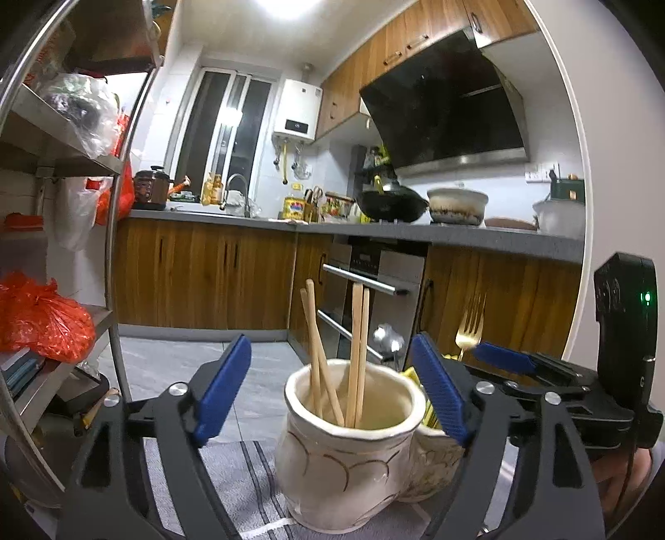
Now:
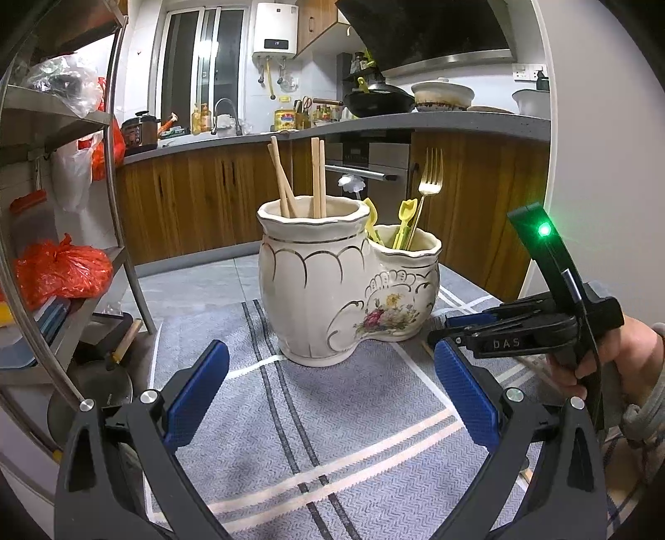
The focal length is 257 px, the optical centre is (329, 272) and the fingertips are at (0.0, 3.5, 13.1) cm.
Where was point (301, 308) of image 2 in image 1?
[332, 504]
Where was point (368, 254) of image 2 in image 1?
[413, 445]
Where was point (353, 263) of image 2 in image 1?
[400, 465]
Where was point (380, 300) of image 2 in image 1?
[414, 480]
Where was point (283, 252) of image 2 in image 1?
[322, 457]
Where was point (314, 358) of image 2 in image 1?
[332, 529]
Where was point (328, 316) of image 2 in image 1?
[361, 511]
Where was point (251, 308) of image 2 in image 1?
[253, 457]
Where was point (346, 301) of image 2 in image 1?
[384, 497]
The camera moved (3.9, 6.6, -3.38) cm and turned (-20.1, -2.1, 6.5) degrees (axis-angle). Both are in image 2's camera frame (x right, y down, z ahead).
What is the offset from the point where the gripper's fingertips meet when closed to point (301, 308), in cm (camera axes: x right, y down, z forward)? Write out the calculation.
Match in image 1: (332, 504)
Lens distortion: too large to triangulate
Estimated depth ≈ 17.5 cm
Right of the camera = (x - centre x) · depth / focal length = (301 - 329) · 17.5 / 257 = -1.9 cm
Down from the camera = (y - centre y) · depth / focal length = (308 - 272) · 17.5 / 257 = 2.5 cm
Offset = (right, down, depth) - fingertips = (-1.9, 2.5, 17.5) - (0.0, 3.5, 13.1) = (-1.9, -1.0, 4.4) cm
Between the fingers? no
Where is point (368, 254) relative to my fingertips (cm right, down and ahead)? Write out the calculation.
Match in image 1: (413, 445)
Lens distortion: too large to triangulate
Estimated depth ≈ 19.0 cm
Right of the camera = (x - centre x) · depth / focal length = (368 - 329) · 19.0 / 257 = 2.9 cm
Down from the camera = (y - centre y) · depth / focal length = (254 - 272) · 19.0 / 257 = -1.3 cm
Offset = (right, down, depth) - fingertips = (2.9, -1.3, 19.0) - (0.0, 3.5, 13.1) = (2.9, -4.8, 5.9) cm
Between the fingers? no
